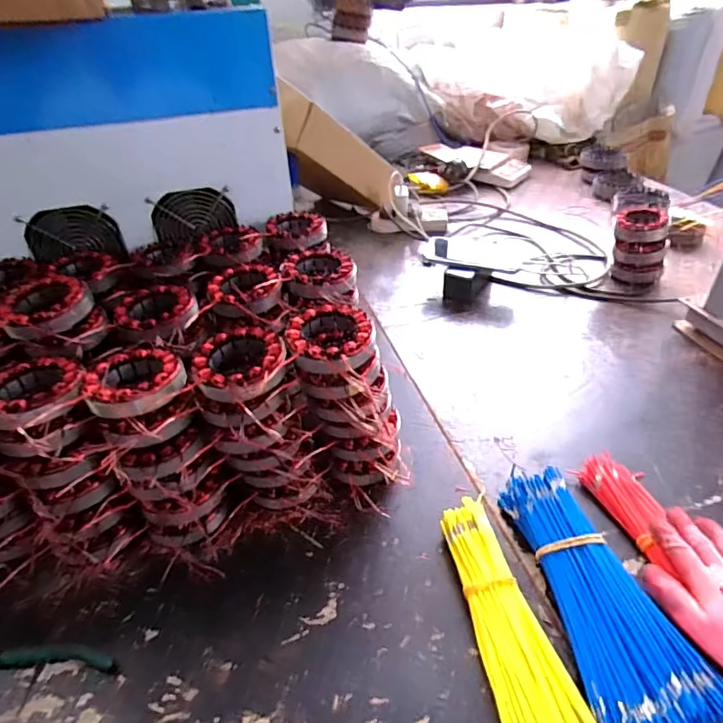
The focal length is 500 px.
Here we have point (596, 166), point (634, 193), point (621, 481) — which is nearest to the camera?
point (621, 481)

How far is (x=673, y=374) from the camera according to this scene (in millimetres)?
710

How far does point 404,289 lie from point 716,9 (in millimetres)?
1449

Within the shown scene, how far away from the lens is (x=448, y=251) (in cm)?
104.6

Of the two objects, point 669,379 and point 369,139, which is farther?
point 369,139

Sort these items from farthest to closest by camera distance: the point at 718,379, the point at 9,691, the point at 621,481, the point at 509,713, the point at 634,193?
the point at 634,193, the point at 718,379, the point at 621,481, the point at 9,691, the point at 509,713

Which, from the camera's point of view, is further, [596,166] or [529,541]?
[596,166]

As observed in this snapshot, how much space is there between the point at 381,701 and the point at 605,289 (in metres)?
0.79

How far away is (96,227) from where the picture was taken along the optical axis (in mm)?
690

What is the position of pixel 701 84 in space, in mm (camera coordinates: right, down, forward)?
(1104, -900, 1627)

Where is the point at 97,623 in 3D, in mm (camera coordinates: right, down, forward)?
(-247, 245, 468)

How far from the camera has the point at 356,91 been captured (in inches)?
59.47

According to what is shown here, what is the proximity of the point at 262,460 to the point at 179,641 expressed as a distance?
174 mm

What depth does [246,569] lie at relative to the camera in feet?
1.65

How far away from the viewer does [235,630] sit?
0.46 meters

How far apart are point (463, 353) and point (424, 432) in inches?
7.46

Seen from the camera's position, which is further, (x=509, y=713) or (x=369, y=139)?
(x=369, y=139)

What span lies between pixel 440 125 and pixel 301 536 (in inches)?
54.55

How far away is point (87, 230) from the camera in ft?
2.27

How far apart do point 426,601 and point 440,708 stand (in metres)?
0.09

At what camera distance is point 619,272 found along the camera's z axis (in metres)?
0.92

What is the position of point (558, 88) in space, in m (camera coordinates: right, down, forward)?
(0.603, -0.837, 1.538)

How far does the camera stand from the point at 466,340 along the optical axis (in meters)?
0.80
